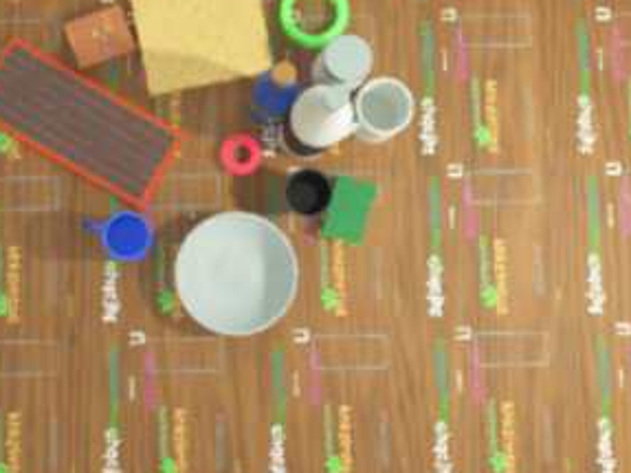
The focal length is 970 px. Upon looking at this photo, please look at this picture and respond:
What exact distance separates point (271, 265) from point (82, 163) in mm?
317

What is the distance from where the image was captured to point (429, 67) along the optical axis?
4.925 ft

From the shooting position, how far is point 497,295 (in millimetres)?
1498

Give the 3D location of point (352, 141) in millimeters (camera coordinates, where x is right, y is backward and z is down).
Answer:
(54, -1478, -144)

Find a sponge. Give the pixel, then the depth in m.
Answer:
(348, 210), 1.443 m

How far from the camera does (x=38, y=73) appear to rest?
4.592ft

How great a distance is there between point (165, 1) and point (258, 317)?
0.491 m

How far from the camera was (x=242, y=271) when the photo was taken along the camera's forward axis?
1440 mm

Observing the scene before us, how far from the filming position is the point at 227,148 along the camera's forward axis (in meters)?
1.431

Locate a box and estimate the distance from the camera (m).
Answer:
(100, 38), 1.402 m

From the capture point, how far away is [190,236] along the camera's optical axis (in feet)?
4.541

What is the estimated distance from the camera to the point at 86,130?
4.604 ft

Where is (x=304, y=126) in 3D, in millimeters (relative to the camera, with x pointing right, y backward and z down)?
(-16, -1266, -144)

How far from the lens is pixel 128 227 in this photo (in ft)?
4.654
